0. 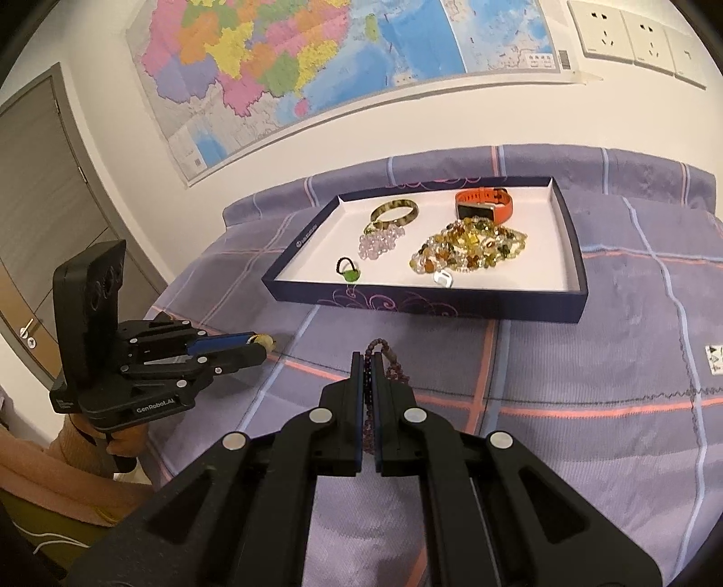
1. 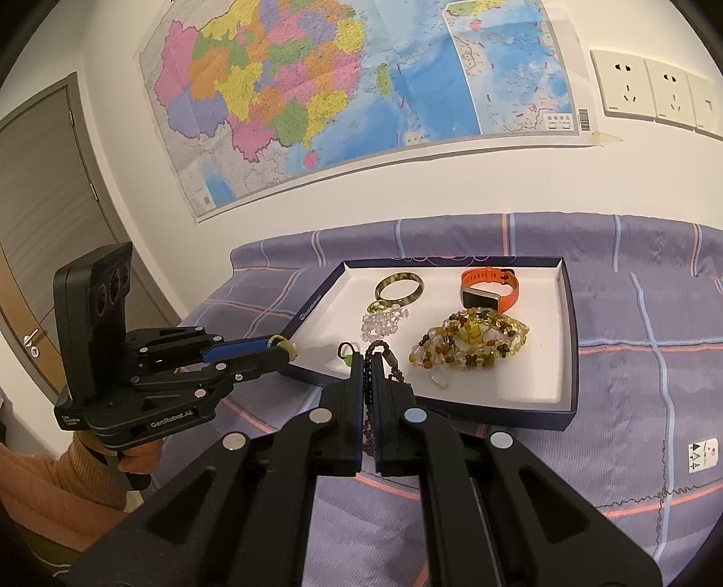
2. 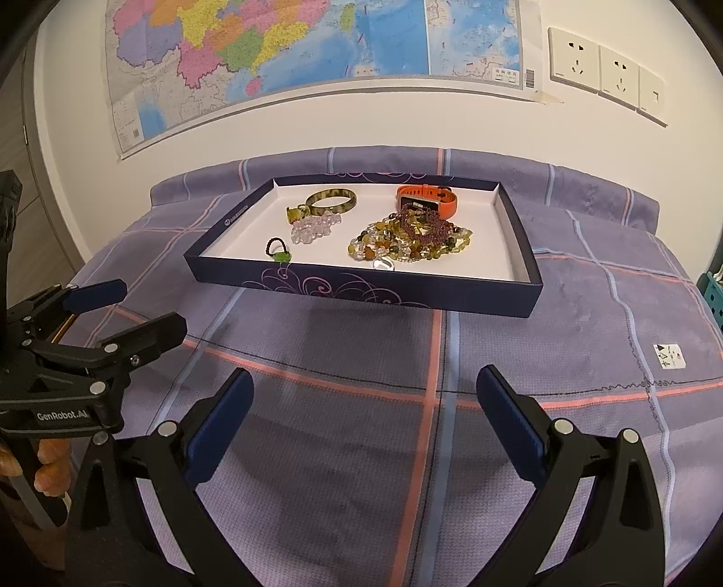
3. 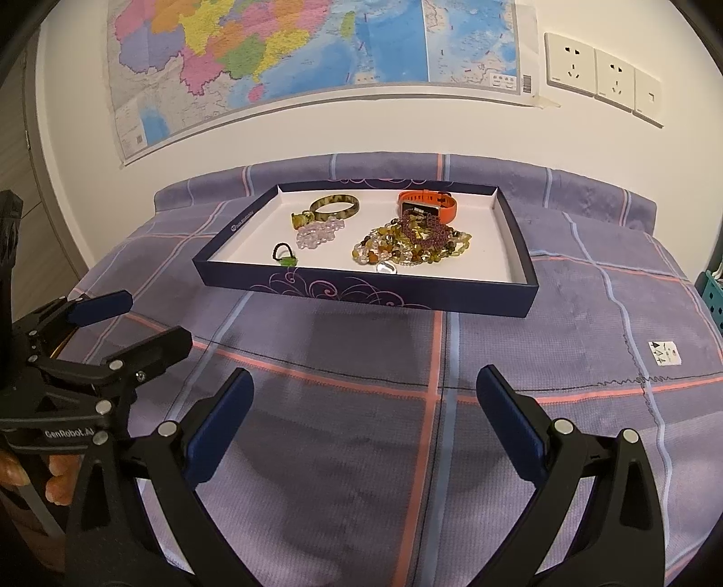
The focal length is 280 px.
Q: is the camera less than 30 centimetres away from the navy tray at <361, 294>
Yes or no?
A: yes
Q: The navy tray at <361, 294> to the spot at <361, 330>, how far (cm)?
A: 2.8 centimetres
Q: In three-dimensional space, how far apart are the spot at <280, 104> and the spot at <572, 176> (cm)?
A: 48.1 centimetres
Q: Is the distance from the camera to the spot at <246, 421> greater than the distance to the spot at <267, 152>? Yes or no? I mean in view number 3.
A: no
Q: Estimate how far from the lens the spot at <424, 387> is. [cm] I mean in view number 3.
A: 15.4 centimetres
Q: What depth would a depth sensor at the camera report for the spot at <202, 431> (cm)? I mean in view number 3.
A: 6.6 centimetres
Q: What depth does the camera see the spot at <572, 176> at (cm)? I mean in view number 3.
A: 31.3 centimetres
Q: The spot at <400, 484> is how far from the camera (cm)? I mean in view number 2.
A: 10.7 centimetres
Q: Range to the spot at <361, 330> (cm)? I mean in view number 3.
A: 19.2 centimetres
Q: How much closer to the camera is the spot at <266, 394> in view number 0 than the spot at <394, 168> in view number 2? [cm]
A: 16.5 centimetres
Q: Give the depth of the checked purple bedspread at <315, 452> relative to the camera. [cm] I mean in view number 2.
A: 12.3 centimetres
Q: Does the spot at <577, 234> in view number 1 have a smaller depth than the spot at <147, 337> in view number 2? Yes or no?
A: no
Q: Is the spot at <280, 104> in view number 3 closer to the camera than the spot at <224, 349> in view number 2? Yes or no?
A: no
